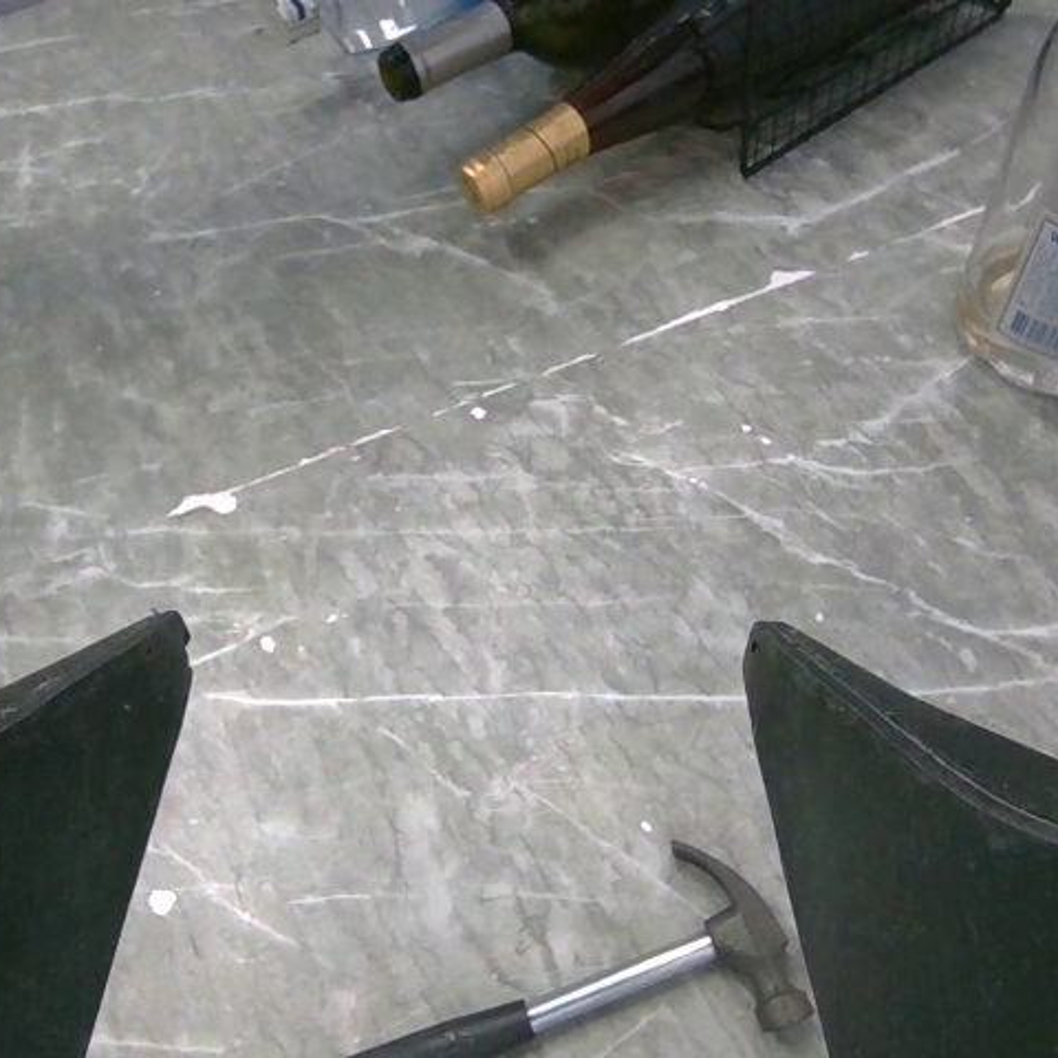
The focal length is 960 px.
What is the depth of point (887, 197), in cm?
48.0
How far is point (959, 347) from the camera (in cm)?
42.8
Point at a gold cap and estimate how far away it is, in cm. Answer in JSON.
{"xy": [547, 144], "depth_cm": 46.2}
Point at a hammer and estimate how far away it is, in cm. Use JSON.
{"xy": [743, 942], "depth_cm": 30.8}
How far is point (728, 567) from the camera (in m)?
0.390
